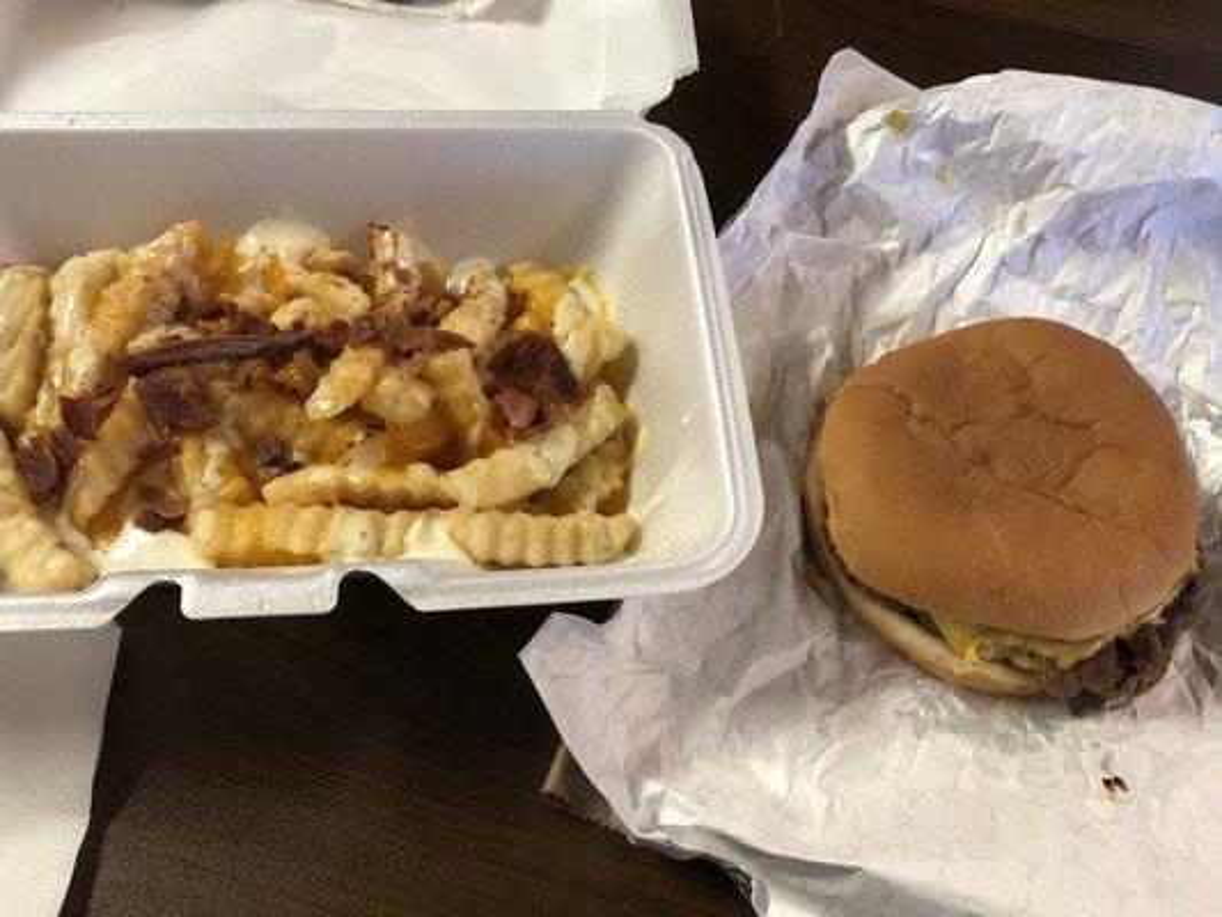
| the bacon bit seen at (221, 349) depth | 44.2 centimeters |
| sensor-to-hamburger bun seen at (1003, 494) distance | 46.0 centimeters |
| greater camera distance (the beef patty, the point at (799, 17)) | the point at (799, 17) |
| the bottom bun seen at (904, 624) z-depth | 47.0 centimeters |
